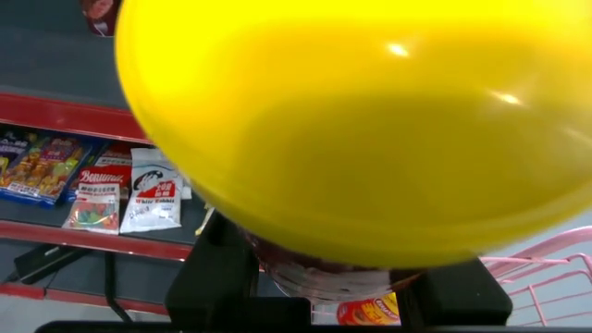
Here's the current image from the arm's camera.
Q1. Range to pixel (19, 251) (cm)? Just the number.
A1. 102.3

Q2. Compute the depth of pixel (104, 67) in camera coordinates. I need it in cm. Just the number.
A2. 43.1

Q3. Who is nearer to the camera, pixel (74, 203) or pixel (18, 93)?
A3. pixel (18, 93)

Q4. nearer the camera? pixel (76, 103) or pixel (38, 204)
A4. pixel (76, 103)

Q5. If you measured straight from pixel (74, 203) to pixel (38, 204) with a ruler, what would you get (cm)? Just the number.
A5. 8.6

Q6. What's the depth to pixel (125, 184) (cm)? Just the number.
A6. 74.7

Q7. What's the straight distance from pixel (76, 103) over to pixel (18, 93) (cm)? Just the number.
A7. 7.3

